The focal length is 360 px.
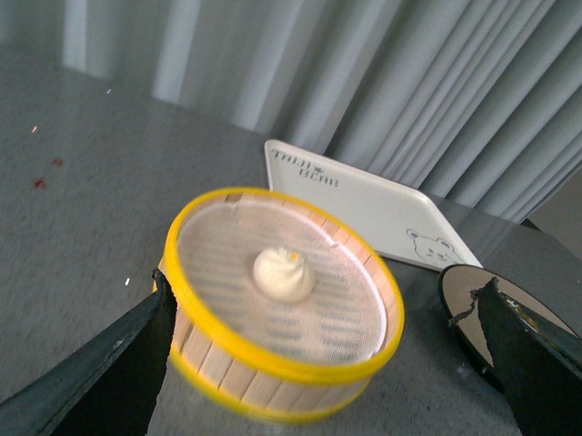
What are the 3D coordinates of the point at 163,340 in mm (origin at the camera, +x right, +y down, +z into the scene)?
(-32, 29, 90)

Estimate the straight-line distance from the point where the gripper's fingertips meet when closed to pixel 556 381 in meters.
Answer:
0.055

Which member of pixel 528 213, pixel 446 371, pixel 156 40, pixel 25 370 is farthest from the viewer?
pixel 528 213

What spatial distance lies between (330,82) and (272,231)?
0.385 metres

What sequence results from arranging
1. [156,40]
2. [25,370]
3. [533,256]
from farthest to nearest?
[533,256] > [156,40] > [25,370]

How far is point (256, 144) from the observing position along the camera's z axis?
0.675 metres

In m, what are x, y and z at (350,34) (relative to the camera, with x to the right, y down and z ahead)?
(0.102, -0.322, 0.615)

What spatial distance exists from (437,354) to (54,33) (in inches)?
28.93

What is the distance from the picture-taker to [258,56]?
637 millimetres

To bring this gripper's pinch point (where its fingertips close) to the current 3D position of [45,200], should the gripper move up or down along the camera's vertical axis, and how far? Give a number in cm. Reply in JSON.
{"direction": "up", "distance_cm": 4.3}

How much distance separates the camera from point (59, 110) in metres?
0.486

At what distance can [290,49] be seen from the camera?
2.008ft

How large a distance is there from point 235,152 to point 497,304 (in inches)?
22.04

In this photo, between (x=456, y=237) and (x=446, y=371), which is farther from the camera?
(x=456, y=237)

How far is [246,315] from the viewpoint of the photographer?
293 millimetres

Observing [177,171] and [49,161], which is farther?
[177,171]

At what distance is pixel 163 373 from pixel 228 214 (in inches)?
11.27

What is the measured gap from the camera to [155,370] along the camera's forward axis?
0.285 ft

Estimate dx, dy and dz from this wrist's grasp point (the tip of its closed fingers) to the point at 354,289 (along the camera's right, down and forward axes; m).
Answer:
(0.058, 0.047, 0.277)

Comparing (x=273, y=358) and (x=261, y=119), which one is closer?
(x=273, y=358)

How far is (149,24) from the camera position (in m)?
0.592

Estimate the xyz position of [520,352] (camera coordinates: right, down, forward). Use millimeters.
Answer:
(53, 30, 83)

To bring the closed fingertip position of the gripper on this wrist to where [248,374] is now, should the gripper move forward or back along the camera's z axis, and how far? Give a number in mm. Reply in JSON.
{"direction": "forward", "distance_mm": 132}

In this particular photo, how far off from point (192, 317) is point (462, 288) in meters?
0.369

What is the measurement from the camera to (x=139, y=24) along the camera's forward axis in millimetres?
590

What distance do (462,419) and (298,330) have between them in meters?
0.187

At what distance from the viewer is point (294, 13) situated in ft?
1.897
